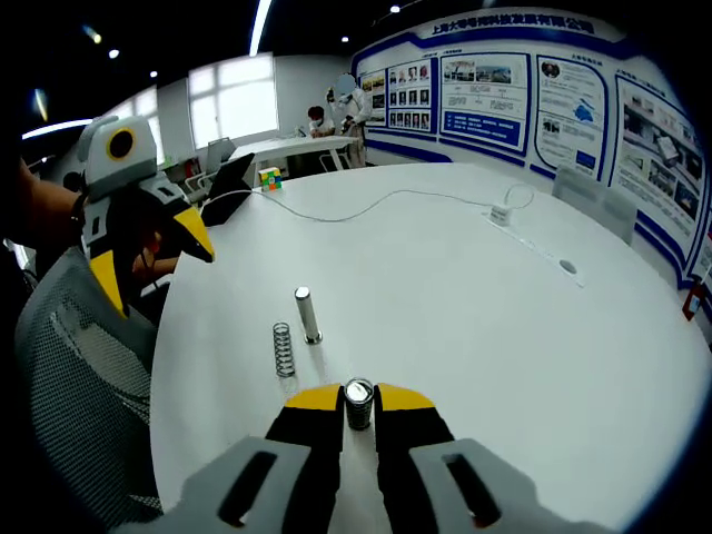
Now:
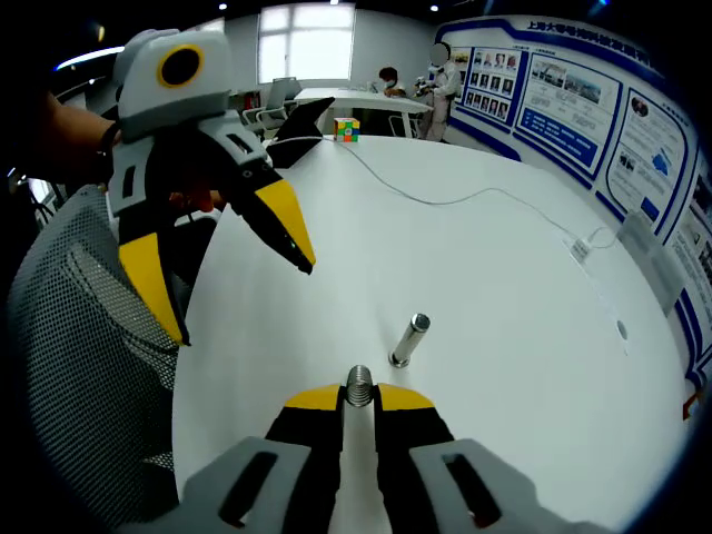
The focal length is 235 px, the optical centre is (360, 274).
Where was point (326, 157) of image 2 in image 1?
[256, 208]
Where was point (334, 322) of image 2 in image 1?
[261, 323]
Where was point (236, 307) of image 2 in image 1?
[191, 330]
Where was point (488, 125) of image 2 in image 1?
[415, 139]
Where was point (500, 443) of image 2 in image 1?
[431, 393]
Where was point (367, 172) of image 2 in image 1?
[288, 211]
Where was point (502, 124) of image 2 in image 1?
[427, 134]
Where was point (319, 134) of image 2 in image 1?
[248, 187]
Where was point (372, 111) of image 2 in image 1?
[303, 156]
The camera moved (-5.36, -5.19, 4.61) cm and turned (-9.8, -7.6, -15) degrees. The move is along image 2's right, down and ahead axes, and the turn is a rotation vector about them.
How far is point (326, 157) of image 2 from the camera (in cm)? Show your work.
Same point in image 1: (256, 208)
Lens distortion: too large to triangulate
Estimated depth: about 43.4 cm
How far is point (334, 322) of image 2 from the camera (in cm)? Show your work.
Same point in image 1: (261, 323)
Lens distortion: too large to triangulate
Estimated depth: about 18.9 cm
